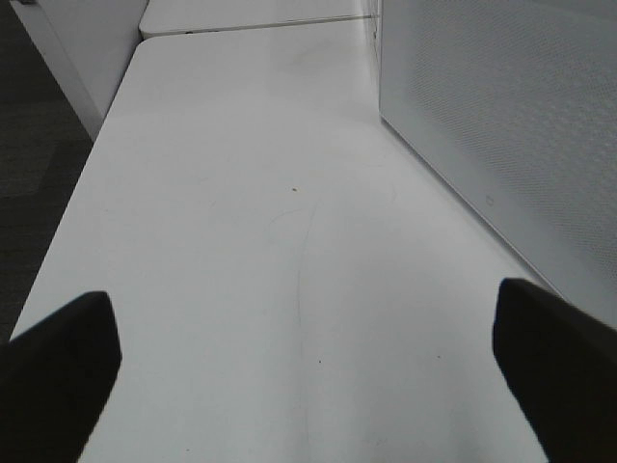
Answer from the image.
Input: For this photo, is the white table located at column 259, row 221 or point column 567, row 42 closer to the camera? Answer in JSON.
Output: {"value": "point column 567, row 42"}
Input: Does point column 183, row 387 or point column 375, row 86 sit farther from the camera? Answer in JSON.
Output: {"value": "point column 375, row 86"}
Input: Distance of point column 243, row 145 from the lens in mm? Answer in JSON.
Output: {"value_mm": 546}
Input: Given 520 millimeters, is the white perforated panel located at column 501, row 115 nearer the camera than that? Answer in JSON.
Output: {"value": true}
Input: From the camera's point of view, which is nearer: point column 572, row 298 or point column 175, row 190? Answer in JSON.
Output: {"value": "point column 572, row 298"}
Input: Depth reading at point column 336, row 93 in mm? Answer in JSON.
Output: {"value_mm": 586}
